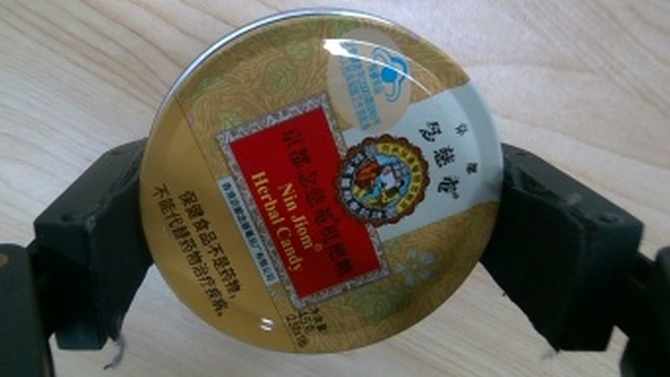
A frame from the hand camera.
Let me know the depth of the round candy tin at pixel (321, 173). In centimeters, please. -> 7.0 centimeters
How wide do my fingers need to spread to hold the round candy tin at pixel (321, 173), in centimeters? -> 6.0 centimeters
